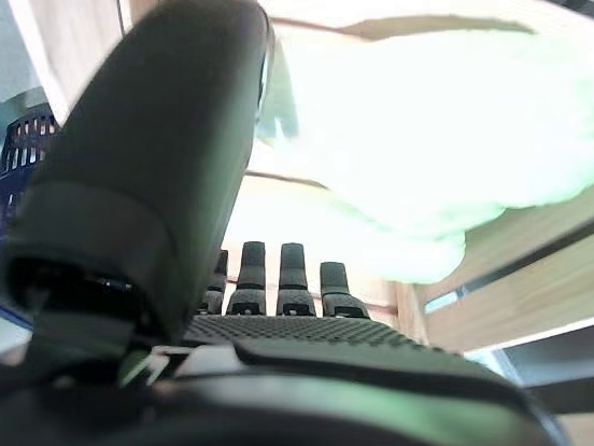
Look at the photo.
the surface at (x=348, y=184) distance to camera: 10.1 inches
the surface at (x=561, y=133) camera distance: 8.7 inches
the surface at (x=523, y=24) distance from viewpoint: 8.5 inches
